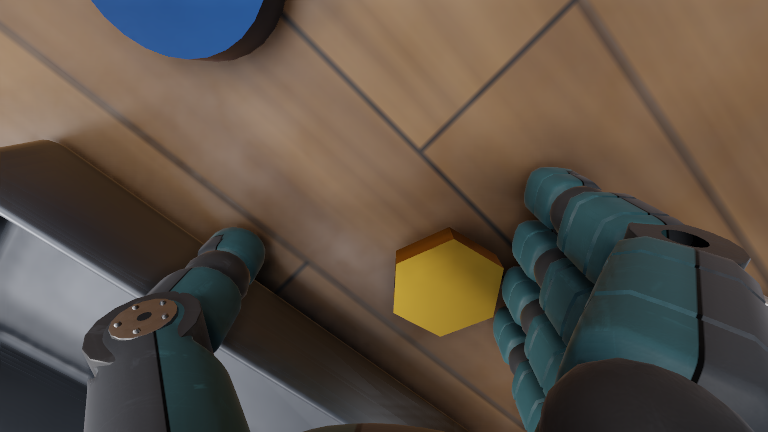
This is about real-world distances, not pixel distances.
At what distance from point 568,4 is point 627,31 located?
2.9cm

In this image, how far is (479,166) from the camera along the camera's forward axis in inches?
6.28

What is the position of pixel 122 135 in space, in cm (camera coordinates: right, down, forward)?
(-13.1, -4.0, 15.7)

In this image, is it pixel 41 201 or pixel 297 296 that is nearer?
pixel 41 201

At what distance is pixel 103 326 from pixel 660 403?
138 millimetres

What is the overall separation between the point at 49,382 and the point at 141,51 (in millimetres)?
227

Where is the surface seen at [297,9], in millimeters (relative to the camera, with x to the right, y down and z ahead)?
(-37, -88, 134)

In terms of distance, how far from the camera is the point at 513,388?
155 millimetres

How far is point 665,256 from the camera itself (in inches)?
2.81

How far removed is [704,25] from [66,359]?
40.4 cm

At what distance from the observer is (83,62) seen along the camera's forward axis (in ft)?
0.47

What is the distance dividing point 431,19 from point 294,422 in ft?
0.90

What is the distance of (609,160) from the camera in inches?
6.18

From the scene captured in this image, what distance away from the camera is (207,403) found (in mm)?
80

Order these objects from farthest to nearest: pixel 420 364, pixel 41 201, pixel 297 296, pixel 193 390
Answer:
1. pixel 420 364
2. pixel 297 296
3. pixel 41 201
4. pixel 193 390

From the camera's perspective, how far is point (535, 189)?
0.14m

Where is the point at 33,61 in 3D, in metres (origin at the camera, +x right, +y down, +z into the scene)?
(-0.161, -0.071, 0.144)

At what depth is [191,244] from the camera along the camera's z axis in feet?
0.56

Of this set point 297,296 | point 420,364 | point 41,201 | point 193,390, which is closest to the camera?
point 193,390

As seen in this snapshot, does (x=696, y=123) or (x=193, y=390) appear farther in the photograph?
(x=696, y=123)

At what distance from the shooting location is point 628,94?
0.474 feet

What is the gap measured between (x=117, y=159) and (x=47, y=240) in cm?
5.4

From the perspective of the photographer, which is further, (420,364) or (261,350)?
(420,364)
